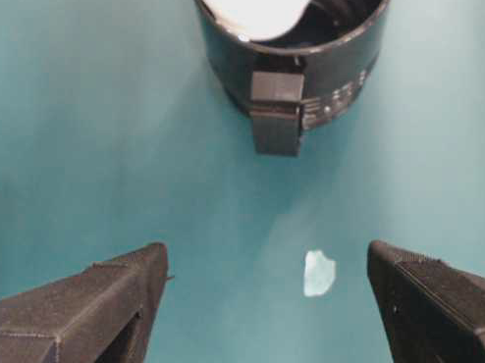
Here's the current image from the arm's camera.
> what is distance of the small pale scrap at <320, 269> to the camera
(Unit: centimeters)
24.4 cm
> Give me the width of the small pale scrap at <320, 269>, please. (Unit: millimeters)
12 mm
